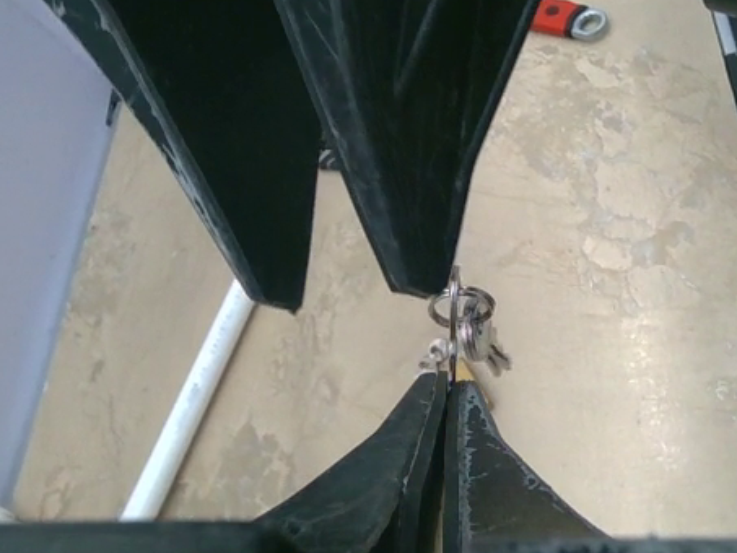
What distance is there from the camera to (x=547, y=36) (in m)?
0.633

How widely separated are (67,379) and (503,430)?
0.478 meters

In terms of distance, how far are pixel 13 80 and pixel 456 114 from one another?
33.63 inches

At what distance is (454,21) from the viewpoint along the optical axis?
0.134m

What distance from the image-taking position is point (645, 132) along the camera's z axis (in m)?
0.536

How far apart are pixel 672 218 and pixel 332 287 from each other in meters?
0.295

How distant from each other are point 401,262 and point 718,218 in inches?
16.83

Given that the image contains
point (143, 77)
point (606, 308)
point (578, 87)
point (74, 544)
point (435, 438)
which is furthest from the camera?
point (578, 87)

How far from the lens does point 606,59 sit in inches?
23.14

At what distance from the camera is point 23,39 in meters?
0.881

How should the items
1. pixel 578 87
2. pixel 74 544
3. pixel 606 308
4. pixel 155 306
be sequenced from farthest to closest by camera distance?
pixel 155 306, pixel 578 87, pixel 606 308, pixel 74 544

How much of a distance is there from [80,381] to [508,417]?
459 mm

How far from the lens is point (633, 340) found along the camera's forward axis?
0.467 meters

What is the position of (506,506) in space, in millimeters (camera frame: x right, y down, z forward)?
(16, 27, 79)

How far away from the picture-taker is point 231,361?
65.2 centimetres

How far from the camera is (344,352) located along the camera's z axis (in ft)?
1.946

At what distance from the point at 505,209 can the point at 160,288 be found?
0.373m

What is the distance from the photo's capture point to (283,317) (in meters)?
0.646

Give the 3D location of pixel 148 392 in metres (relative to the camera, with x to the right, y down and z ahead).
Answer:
(-0.200, 0.108, 0.692)

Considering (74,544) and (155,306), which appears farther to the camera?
(155,306)

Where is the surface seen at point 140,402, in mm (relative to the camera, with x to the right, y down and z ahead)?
(-207, 117, 691)

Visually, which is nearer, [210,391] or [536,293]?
[536,293]

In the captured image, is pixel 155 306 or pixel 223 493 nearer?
pixel 223 493
